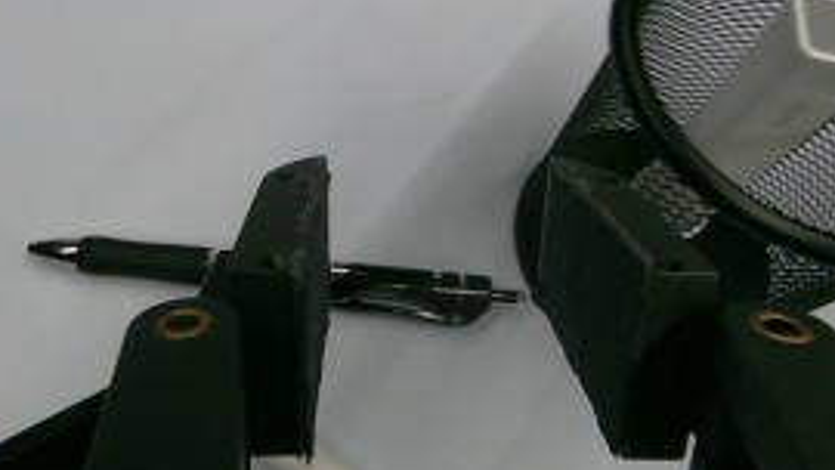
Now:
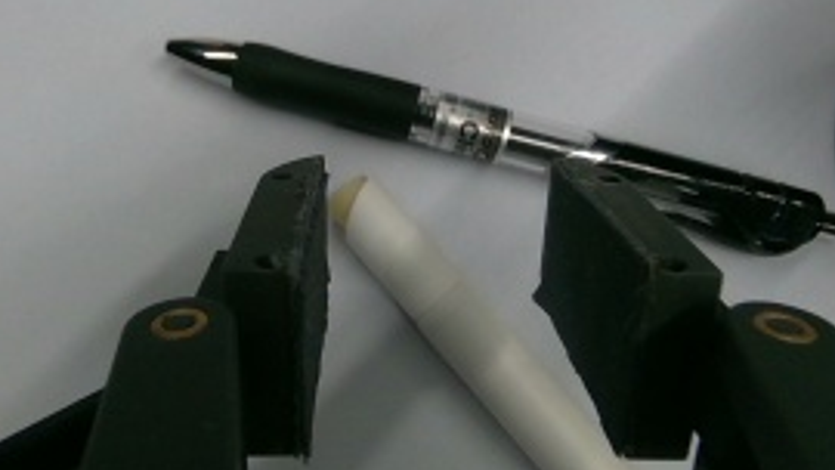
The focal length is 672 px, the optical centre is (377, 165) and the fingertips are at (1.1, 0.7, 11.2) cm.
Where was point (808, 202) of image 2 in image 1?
[482, 283]
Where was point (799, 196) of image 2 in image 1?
[476, 280]
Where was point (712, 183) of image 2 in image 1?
[414, 283]
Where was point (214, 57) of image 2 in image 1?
[64, 251]
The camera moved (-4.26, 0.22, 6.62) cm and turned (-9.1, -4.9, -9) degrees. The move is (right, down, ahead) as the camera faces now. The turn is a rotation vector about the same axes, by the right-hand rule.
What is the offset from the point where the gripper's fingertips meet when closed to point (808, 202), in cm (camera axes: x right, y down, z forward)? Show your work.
In image 1: (482, 283)
Lens distortion: small
Corrected for the turn = (482, 283) rotated by (9.1, 4.9, 9) degrees = (528, 196)
Disparity in x = 528 − 808 = -280 px
Pixels from centre = 528 − 377 = 151 px
Depth = (focal length × move right − pixels from centre × move ahead) / disparity = (672 × (-4.26) − 151 × 6.62) / (-280) = (-2862.72 − 999.62) / (-280) = -3862.34 / (-280) = 13.8 cm
Right of the camera ≈ 9.0 cm
Down from the camera ≈ 0.8 cm
Offset = (right, down, depth) − fingertips = (9.0, 0.8, 13.8) − (1.1, 0.7, 11.2) = (7.9, 0.1, 2.6) cm
Between the fingers? no
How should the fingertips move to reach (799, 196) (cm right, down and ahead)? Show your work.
In image 1: (476, 280)
Lens distortion: small
Corrected for the turn = (476, 280) rotated by (9.1, 4.9, 9) degrees = (522, 192)
Disparity in x = 522 − 799 = -277 px
Pixels from centre = 522 − 377 = 145 px
Depth = (focal length × move right − pixels from centre × move ahead) / disparity = (672 × (-4.26) − 145 × 6.62) / (-277) = (-2862.72 − 959.9) / (-277) = -3822.62 / (-277) = 13.8 cm
Right of the camera = (x − centre x) × depth / focal length = (799 − 377) × 13.8 / 672 = 8.7 cm
Down from the camera = (y − centre y) × depth / focal length = (196 − 165) × 13.8 / 672 = 0.6 cm
Offset = (right, down, depth) − fingertips = (8.7, 0.6, 13.8) − (1.1, 0.7, 11.2) = (7.6, -0.1, 2.6) cm
Between the fingers? no
